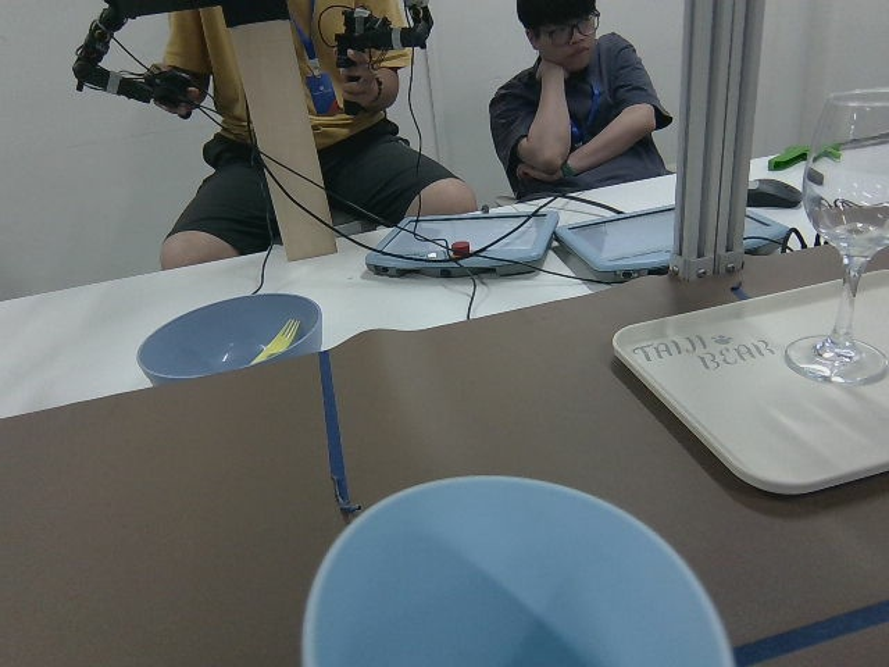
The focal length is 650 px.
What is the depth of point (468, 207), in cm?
130.2
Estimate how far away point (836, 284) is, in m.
0.579
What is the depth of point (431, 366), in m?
0.568
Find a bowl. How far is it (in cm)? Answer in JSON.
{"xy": [220, 336], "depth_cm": 76.7}
